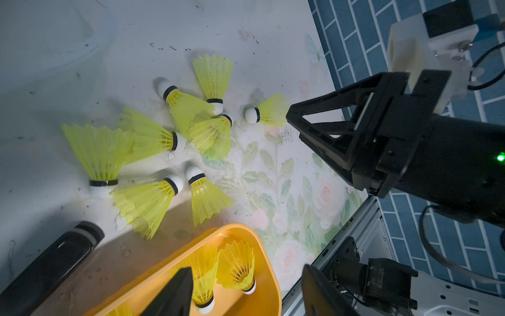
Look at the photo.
- If I nudge the loose shuttlecocks near <191, 109> horizontally to increase its separation from the gripper, does it move right or left?
[A] right
[B] left
- [B] left
- Switching this landscape shot to portrait by rotating it 90 degrees to the right, is the black cylinder near <49, 263> above or below the loose shuttlecocks near <191, 109>?
[A] below
[B] above
- [B] above
- Picture a shutter sliding up over the image from the bottom. Which gets covered first: the black cylinder near <49, 263> or the loose shuttlecocks near <191, 109>?
[A] the black cylinder
[B] the loose shuttlecocks
- [A] the black cylinder
